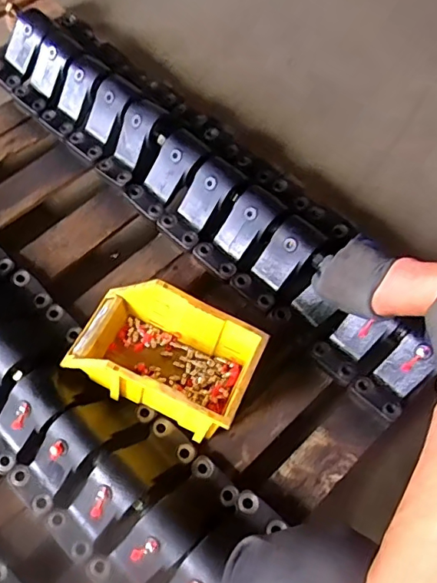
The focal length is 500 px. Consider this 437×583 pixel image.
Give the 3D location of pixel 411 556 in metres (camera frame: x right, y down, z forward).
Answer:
(0.115, 0.160, 0.296)

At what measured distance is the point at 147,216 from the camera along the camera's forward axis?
895 millimetres

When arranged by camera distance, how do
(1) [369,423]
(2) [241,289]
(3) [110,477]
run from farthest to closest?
(2) [241,289] > (1) [369,423] > (3) [110,477]

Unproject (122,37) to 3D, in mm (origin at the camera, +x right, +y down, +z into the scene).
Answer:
(-228, -579, 1237)

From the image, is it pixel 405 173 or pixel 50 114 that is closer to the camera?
pixel 50 114

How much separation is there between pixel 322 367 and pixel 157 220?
0.37m

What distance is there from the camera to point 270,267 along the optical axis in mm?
833

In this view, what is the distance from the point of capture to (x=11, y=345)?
675 millimetres

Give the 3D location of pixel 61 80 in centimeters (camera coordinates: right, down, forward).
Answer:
(-29.9, -39.1, 98.4)

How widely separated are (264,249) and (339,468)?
0.36m

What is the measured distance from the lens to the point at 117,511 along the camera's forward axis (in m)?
0.60

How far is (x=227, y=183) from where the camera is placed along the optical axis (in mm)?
854

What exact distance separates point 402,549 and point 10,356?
54.3cm

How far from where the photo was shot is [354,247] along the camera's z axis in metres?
0.69

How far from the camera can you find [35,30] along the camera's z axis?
3.266 ft

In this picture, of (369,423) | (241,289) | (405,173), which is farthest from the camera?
(405,173)

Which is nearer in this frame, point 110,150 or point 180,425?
point 180,425

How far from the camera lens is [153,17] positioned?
4.587ft

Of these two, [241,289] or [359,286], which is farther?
[241,289]

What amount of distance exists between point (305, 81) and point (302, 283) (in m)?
0.81

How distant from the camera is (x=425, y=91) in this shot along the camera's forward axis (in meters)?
1.22

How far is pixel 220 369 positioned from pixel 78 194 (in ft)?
1.41

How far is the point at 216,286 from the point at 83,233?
0.815 ft
